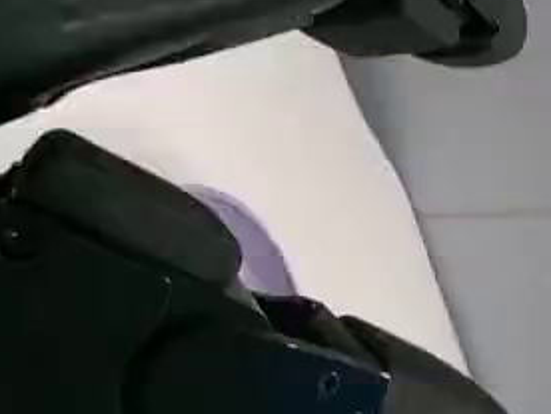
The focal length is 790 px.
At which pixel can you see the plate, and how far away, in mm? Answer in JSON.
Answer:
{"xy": [258, 251], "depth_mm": 373}

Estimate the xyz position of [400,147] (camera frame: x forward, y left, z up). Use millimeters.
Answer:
(574, -92, 44)

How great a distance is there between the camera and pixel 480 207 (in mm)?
580

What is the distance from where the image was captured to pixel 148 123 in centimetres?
35.1

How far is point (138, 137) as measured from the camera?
1.126 ft

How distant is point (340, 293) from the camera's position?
0.487 metres

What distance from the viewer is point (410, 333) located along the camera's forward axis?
57.8 centimetres

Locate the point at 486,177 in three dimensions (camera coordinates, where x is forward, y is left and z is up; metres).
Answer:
(0.560, -0.153, 0.022)

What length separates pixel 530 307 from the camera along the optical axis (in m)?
0.622

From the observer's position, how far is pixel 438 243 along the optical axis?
0.620m

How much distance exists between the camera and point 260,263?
376 millimetres

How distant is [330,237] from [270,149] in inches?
3.09
